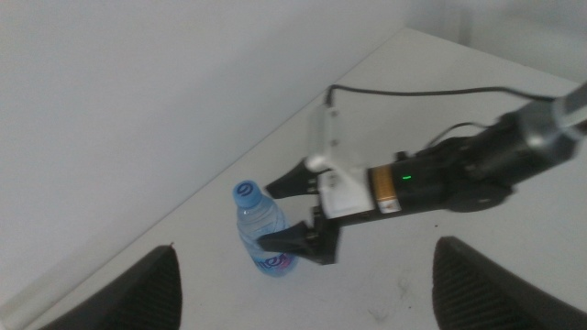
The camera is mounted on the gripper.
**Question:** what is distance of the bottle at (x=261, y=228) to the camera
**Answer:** About 49 cm

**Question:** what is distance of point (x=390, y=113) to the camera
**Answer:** About 74 cm

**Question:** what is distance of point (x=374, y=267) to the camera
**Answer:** About 56 cm

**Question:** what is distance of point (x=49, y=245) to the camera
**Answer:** About 59 cm

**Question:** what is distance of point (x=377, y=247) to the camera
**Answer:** About 58 cm

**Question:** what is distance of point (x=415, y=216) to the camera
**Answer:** About 59 cm

